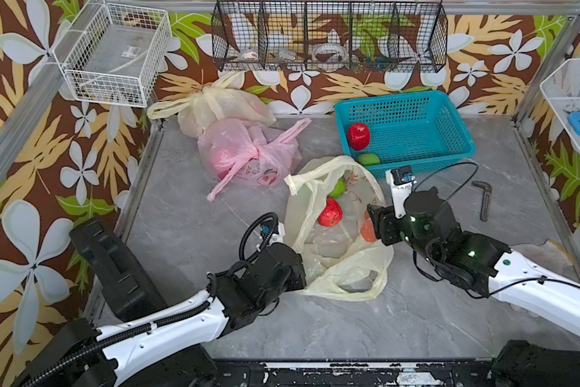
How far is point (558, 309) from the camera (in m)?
0.480
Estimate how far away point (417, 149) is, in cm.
113.6
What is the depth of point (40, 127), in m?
0.734
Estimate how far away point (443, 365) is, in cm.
78.3
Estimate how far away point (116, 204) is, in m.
1.040
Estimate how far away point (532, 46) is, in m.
1.063
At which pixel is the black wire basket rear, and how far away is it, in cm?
(263, 28), 97.9 cm
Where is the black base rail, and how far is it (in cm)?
(233, 383), 75.6 cm
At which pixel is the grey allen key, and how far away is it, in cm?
(483, 212), 100.6 cm
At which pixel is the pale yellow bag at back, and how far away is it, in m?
(222, 99), 1.070 m
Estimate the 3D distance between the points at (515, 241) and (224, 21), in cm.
93.3
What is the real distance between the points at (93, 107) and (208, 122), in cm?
28.0
